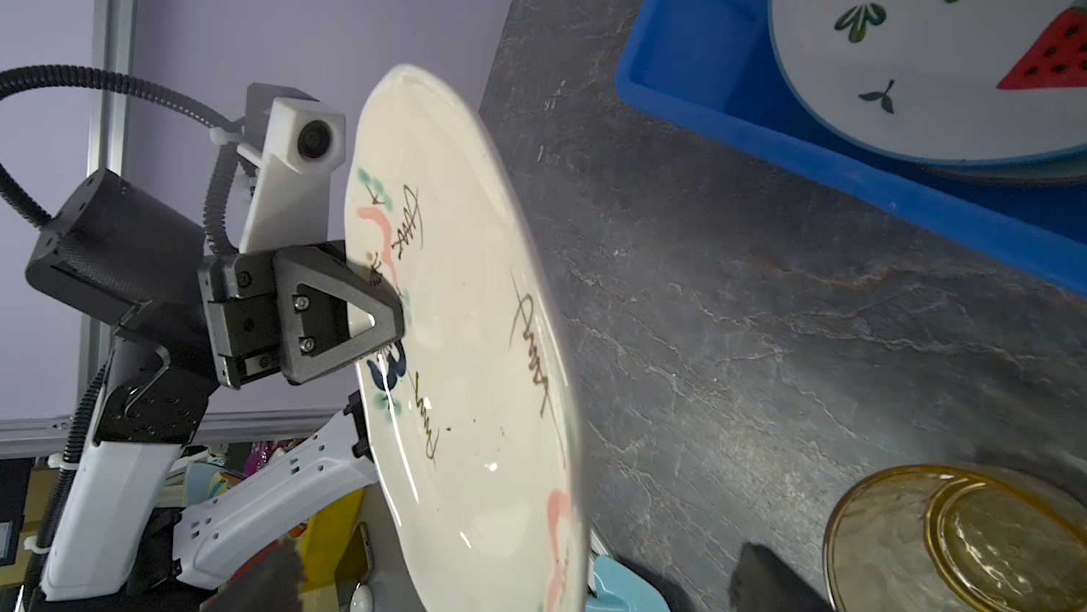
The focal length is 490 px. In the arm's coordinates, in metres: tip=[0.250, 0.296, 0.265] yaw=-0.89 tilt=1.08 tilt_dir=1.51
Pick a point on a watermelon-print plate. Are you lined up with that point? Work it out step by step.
Watermelon-print plate: at (986, 17)
Going straight down, the gripper lands at: (576, 556)
Gap right in the picture ~ 0.049 m
Gap up in the picture ~ 0.181 m
Picture right, in the arm's axes = (cos(yaw), sin(yaw)) = (cos(-0.89), sin(-0.89)) = (0.629, -0.777)
Picture up, in the arm's axes = (-sin(yaw), cos(yaw)) = (0.777, 0.629)
Move = gap right * picture right + gap up * picture up = 0.049 * (0.629, -0.777) + 0.181 * (0.777, 0.629) = (0.171, 0.076) m
Target = tip + move = (0.250, 0.296) + (0.171, 0.076) = (0.421, 0.372) m
Distance to move = sqrt(0.171**2 + 0.076**2) = 0.187 m
Lined up (within 0.02 m)? 0.187 >= 0.02, so no
